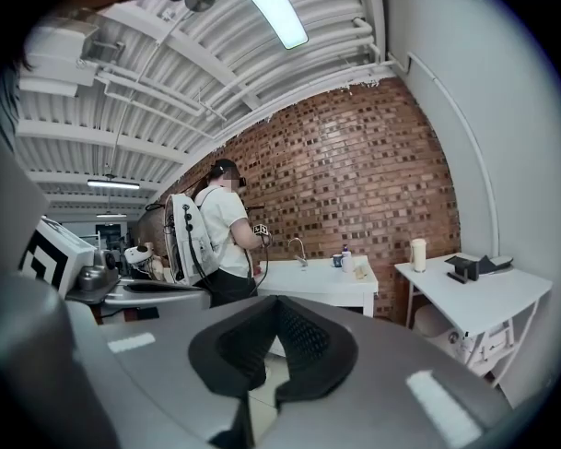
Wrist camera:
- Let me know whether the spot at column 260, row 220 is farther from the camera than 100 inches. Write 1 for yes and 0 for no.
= 0
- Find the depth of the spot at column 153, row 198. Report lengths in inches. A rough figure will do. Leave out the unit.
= 120
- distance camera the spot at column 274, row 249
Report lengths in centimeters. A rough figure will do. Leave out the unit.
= 137
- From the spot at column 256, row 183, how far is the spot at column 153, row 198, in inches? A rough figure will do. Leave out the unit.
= 144
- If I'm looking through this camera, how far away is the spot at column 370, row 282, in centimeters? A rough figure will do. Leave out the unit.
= 58
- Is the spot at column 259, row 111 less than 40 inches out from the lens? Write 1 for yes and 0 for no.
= 0
